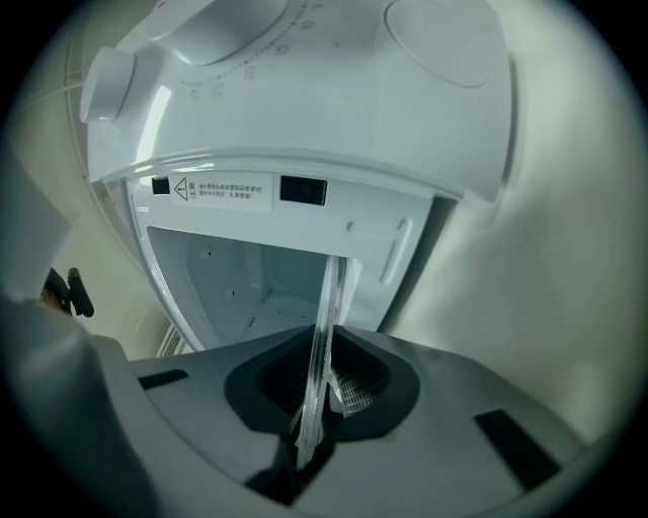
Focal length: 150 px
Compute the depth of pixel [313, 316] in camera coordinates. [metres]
0.394 metres
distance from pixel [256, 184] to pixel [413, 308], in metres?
0.133 metres
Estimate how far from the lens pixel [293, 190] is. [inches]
2.7 inches
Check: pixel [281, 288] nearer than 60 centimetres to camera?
Yes
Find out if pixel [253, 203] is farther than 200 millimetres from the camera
No
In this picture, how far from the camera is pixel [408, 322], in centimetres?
11.0 centimetres
